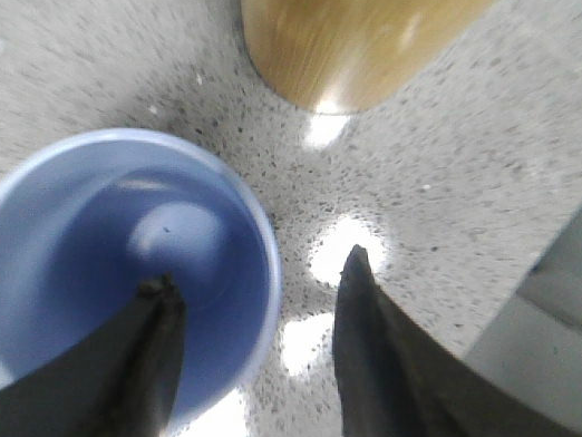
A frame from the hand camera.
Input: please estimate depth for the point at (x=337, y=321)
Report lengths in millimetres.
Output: 129 mm.
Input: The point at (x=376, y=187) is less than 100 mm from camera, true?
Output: No.
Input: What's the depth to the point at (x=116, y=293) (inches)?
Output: 8.2 in.
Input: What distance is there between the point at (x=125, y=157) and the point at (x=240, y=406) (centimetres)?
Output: 13.2 cm.
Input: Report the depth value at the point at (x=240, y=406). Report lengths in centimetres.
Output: 23.7 cm.
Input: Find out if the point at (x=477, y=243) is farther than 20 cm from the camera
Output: Yes.
